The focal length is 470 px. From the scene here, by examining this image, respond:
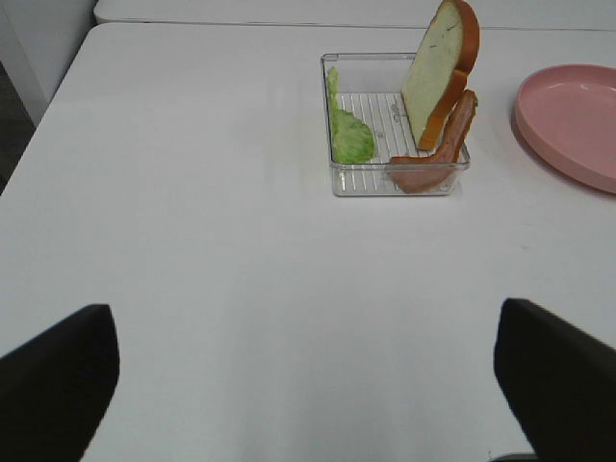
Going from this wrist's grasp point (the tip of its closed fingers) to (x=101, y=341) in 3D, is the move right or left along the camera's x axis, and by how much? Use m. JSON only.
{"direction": "left", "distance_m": 0.047}

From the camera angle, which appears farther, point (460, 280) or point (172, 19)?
point (172, 19)

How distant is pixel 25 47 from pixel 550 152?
21.57 inches

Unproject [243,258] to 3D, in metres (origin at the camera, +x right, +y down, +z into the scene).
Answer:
(-0.056, 0.044, 0.425)

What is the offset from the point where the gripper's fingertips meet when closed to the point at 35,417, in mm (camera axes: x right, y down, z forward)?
(-49, 6, -34)

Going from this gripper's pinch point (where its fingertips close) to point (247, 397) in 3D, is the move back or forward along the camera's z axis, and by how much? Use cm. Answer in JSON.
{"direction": "forward", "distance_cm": 22.6}

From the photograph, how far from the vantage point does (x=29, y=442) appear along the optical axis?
0.277 ft

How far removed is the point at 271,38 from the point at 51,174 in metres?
0.344

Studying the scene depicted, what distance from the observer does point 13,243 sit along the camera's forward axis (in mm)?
428

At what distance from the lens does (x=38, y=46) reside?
51.6 centimetres

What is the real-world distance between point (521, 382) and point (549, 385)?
0.011 m

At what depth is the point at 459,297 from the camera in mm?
406

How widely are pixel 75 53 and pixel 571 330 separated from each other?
2.228 feet

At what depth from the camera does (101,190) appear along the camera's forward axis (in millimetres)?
472

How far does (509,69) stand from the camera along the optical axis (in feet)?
2.070

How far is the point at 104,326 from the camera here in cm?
11.2

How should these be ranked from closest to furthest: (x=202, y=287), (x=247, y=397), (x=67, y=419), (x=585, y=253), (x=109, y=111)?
1. (x=67, y=419)
2. (x=247, y=397)
3. (x=202, y=287)
4. (x=585, y=253)
5. (x=109, y=111)

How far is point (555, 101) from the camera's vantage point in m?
0.580

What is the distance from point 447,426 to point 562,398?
274 millimetres

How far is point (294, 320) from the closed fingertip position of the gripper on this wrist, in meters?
0.273

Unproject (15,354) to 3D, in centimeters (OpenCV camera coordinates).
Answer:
(-5.5, 2.7, 9.1)

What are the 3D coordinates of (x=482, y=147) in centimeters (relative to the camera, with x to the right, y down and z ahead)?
(19.6, -6.9, 53.2)

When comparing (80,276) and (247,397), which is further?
(80,276)

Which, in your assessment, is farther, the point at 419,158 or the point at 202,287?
the point at 419,158

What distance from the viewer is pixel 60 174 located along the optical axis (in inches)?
19.03

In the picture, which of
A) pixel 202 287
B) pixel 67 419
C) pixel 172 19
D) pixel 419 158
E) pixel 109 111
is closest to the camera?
pixel 67 419

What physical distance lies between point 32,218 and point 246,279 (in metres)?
0.213
